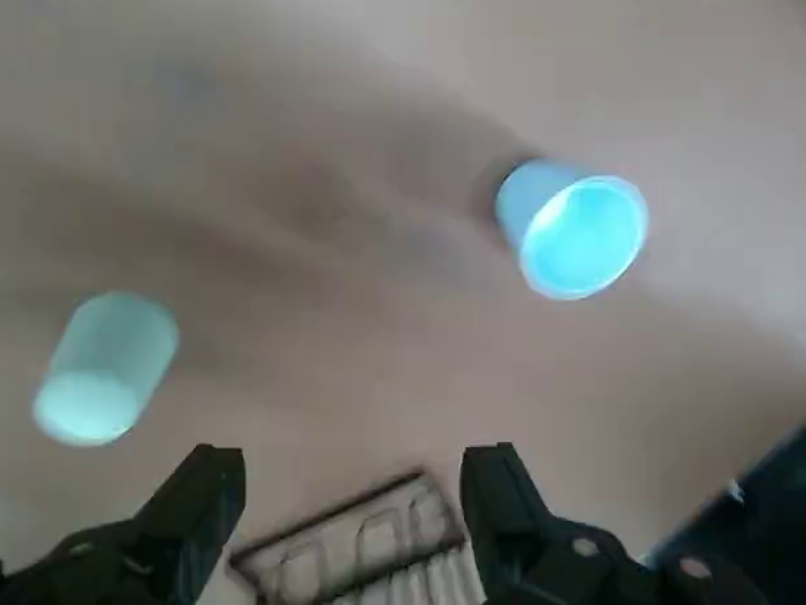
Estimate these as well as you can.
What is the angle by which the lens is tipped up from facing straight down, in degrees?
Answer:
32
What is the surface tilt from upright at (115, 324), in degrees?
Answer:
6
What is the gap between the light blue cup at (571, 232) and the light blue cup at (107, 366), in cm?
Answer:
24.1
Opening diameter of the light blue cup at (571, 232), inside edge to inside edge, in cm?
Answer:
7.0
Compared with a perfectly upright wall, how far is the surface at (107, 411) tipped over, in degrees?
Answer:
77
